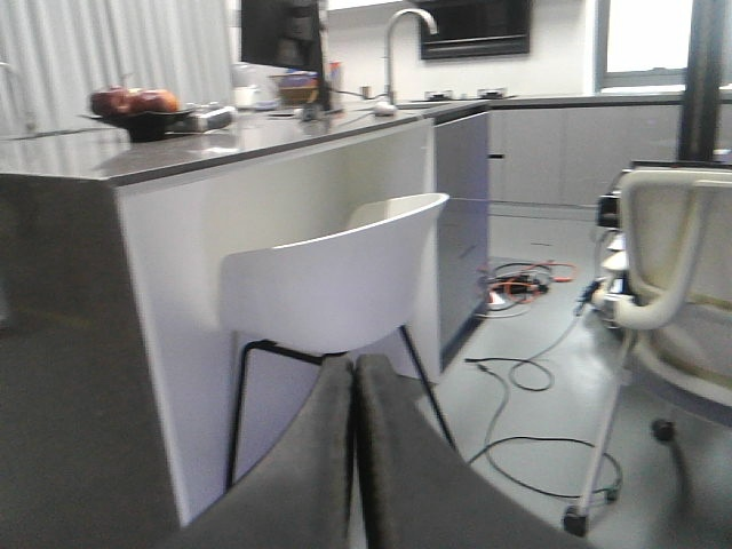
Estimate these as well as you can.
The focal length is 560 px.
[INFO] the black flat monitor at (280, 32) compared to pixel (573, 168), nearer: black flat monitor at (280, 32)
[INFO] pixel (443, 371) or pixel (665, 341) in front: pixel (665, 341)
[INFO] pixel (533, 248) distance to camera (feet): 11.4
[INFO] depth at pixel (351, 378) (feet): 0.3
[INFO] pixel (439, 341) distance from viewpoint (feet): 6.6
